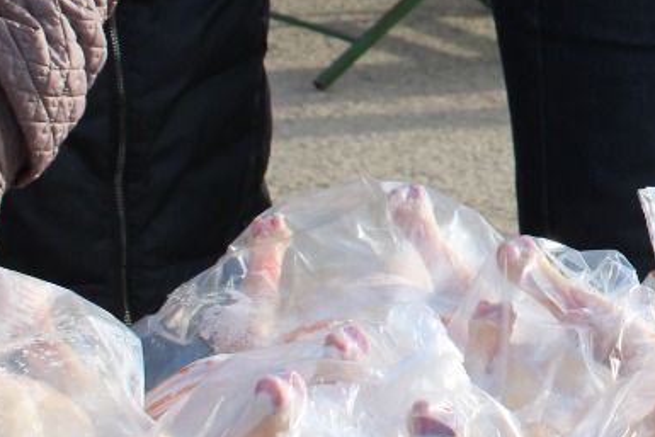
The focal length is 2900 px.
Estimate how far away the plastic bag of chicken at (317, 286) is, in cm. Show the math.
Opposite edges: (142, 323), (501, 240)
Real span ≈ 29.8 cm
Span in pixels = √((501 − 142)² + (323 − 240)²) = 368 px
Depth = focal length × real span ÷ span in pixels = 2900 × 29.8 ÷ 368 = 234.8 cm
